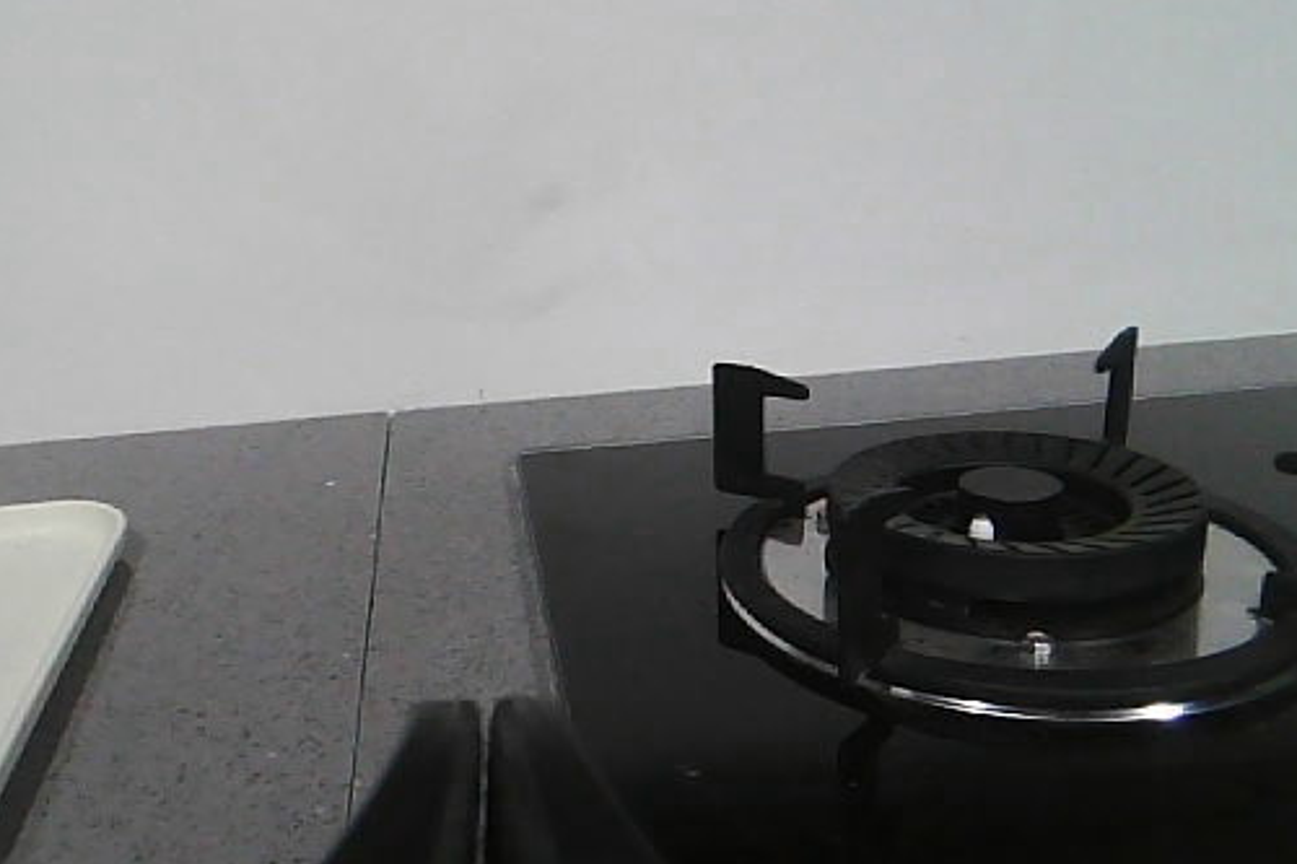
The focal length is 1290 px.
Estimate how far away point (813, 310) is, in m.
0.674
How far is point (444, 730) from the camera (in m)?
0.110
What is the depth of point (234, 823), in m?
0.339
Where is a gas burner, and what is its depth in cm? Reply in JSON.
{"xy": [981, 585], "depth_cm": 38.3}
